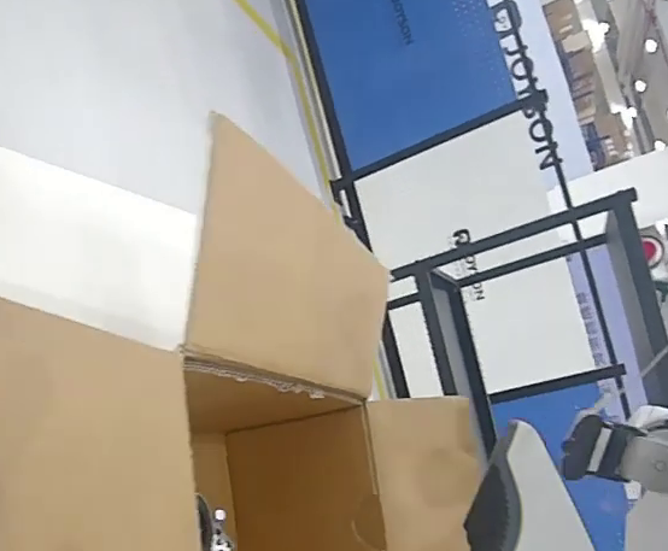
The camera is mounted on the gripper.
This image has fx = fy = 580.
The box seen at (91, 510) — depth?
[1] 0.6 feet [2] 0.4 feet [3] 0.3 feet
1

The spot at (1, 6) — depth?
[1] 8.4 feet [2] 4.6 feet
2

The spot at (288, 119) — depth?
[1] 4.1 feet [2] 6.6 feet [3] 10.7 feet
3

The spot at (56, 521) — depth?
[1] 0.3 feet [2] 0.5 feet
2

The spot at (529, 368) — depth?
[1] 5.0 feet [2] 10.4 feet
2

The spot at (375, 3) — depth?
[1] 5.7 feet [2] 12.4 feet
2

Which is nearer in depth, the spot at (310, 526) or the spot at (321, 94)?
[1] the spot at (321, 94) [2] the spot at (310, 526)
2

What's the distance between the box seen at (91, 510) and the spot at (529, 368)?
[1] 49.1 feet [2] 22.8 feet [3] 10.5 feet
3

